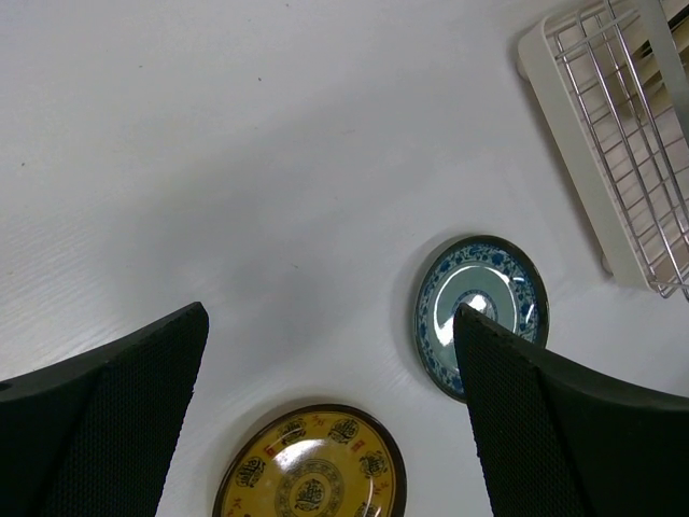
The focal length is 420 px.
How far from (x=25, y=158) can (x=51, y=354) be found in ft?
0.406

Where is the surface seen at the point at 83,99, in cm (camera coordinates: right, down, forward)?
(-17.2, -10.7, 27.5)

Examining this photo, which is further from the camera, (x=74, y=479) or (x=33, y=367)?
(x=33, y=367)

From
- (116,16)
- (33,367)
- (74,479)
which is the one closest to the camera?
(74,479)

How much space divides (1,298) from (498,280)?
381 millimetres

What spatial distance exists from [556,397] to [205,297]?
10.34 inches

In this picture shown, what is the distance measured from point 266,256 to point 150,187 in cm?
9.3

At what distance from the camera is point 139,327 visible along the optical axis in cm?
28.2

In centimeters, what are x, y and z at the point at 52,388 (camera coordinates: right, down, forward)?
(-5.2, 2.3, 7.5)

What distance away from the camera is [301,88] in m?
0.333

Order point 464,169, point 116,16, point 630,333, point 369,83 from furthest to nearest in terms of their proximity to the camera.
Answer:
1. point 630,333
2. point 464,169
3. point 369,83
4. point 116,16

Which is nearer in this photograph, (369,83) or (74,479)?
(74,479)

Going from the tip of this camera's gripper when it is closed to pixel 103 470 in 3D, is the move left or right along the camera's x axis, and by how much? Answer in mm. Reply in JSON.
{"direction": "left", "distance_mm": 43}

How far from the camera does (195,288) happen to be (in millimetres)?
297

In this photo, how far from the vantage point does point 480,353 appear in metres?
0.116

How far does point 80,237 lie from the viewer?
0.890 ft

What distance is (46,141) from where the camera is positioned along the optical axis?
0.266m

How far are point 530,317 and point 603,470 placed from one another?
0.370 m

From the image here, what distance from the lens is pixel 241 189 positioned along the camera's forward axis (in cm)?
31.2

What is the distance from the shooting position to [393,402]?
1.160ft

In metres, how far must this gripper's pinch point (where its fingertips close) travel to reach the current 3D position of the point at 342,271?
0.191

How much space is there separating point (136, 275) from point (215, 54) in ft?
0.557

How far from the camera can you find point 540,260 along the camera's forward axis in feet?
1.389

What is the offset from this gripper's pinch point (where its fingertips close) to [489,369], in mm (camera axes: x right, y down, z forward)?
(44, 11, -40)

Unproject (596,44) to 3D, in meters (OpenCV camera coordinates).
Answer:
(0.248, -0.214, 0.410)

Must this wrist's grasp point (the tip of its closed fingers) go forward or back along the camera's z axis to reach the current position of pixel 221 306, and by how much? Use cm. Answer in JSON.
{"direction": "forward", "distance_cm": 15.4}

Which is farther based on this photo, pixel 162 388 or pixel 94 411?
pixel 162 388
